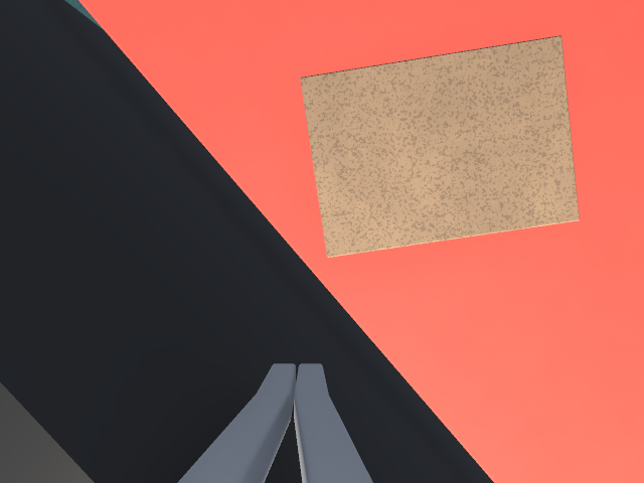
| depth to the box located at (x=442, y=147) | 31.4 centimeters |
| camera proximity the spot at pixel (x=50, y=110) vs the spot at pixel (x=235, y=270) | The spot at pixel (x=50, y=110) |
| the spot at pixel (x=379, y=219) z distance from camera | 32.0 centimeters |
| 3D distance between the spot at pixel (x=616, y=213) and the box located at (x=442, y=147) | 16.2 centimeters |
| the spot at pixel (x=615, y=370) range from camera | 35.6 centimeters |
